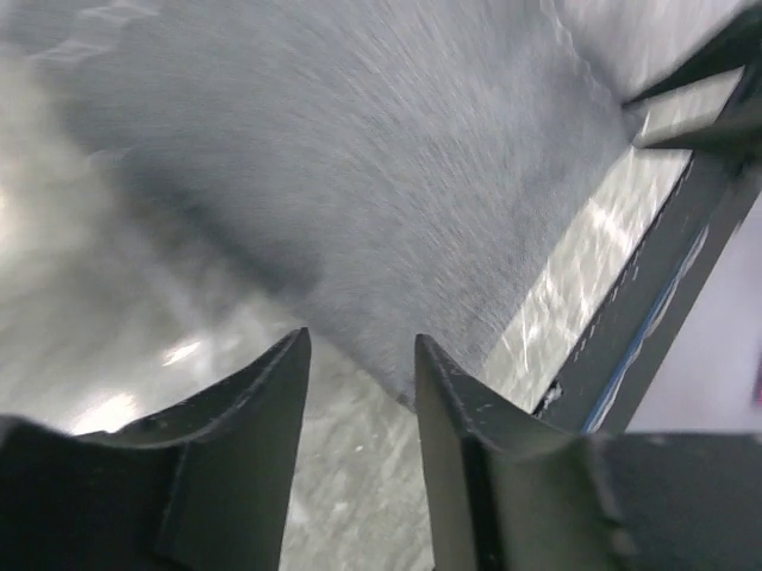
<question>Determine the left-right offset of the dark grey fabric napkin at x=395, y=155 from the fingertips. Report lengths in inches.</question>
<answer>0.5 inches right</answer>
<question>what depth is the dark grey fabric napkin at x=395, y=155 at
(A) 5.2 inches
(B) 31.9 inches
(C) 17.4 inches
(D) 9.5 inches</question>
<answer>D</answer>
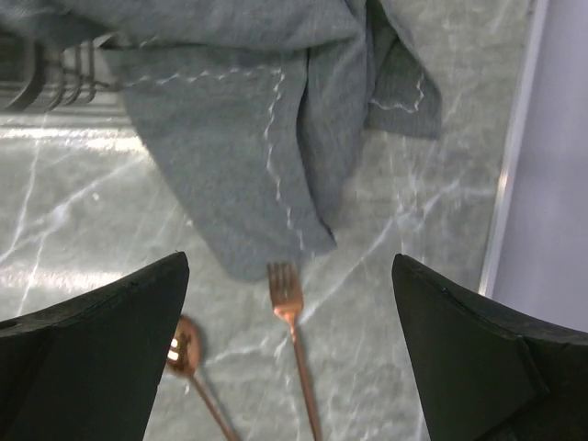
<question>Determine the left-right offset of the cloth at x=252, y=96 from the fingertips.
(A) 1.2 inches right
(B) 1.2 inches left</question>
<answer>B</answer>
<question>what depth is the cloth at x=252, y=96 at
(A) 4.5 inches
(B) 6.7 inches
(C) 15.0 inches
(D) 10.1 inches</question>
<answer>D</answer>
